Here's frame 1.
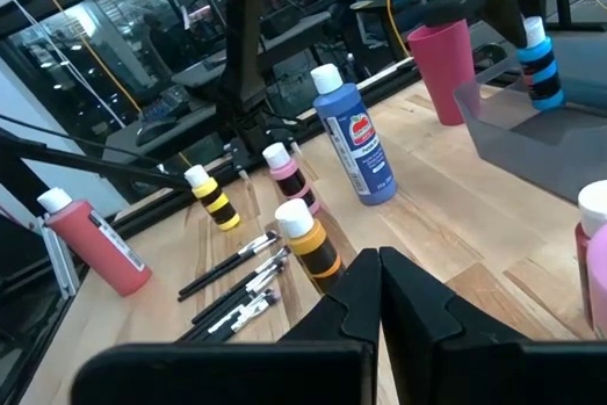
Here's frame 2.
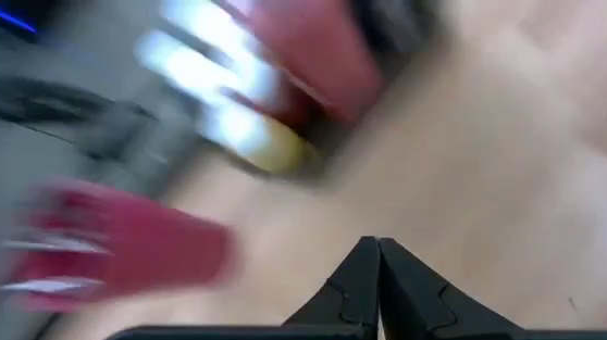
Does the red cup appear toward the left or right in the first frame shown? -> right
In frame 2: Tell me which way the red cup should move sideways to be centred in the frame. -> right
